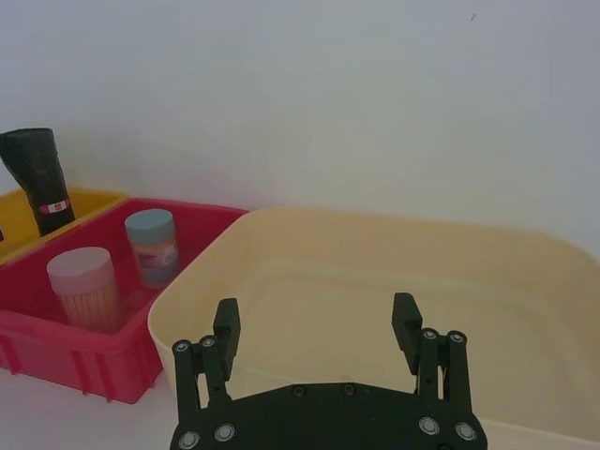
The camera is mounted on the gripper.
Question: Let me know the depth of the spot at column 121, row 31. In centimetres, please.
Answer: About 42.2 cm

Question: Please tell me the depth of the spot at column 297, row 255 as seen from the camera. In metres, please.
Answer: About 0.456 m

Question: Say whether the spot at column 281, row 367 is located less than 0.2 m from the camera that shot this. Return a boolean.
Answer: False

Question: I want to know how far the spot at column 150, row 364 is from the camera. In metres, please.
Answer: About 0.292 m

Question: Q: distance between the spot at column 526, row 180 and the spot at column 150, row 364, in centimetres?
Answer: About 39.0 cm

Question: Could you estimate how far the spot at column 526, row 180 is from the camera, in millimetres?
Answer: About 371 mm

